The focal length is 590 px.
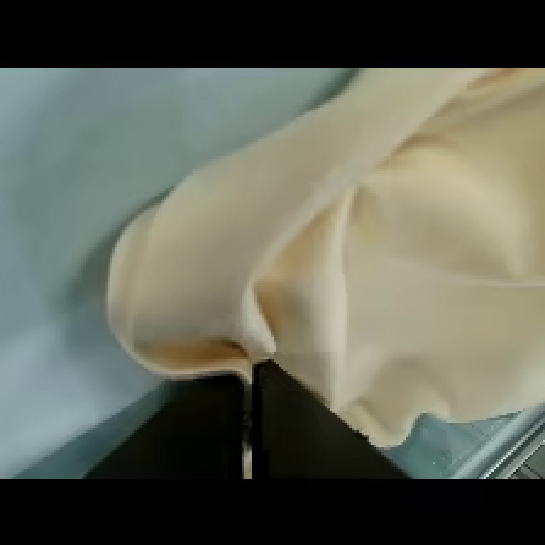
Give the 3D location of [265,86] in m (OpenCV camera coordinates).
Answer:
(-0.001, -0.037, 0.117)

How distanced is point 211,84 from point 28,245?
4.5cm

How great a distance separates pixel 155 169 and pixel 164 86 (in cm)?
1.6

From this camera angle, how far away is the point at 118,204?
0.365 ft

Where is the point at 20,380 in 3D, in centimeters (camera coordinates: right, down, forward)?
(-5.1, 2.2, 11.8)

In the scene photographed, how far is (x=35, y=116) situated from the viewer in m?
0.09

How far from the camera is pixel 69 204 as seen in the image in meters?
0.10

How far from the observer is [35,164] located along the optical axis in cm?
9.8

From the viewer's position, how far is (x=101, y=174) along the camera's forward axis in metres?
0.11

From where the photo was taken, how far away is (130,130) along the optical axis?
105 mm

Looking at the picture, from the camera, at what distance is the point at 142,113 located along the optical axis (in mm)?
105

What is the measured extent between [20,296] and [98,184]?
2.6 cm

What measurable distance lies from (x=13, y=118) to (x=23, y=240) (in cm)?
2.2

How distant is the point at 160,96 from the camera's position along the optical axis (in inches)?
4.14

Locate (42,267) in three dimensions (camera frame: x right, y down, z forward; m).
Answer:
(-0.043, -0.001, 0.109)

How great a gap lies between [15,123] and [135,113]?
0.02 metres

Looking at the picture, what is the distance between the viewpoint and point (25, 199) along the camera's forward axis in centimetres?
10.0

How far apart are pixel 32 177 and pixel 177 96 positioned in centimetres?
2.9
